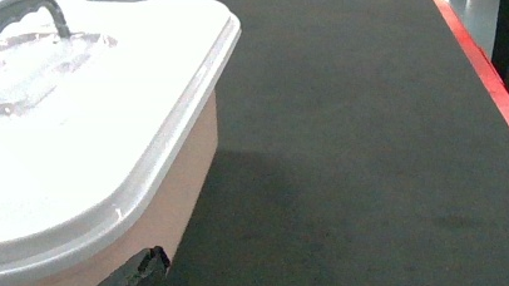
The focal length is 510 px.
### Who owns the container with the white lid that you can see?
I can't tell who owns the container from this photo.

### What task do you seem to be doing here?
I seem to be reaching toward a lidded container, perhaps to handle it or its lid.

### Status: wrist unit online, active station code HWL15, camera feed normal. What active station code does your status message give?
The active station code is HWL15.

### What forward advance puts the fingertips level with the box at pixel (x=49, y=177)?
126 mm

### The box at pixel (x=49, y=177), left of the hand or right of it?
left

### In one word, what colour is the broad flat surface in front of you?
Black

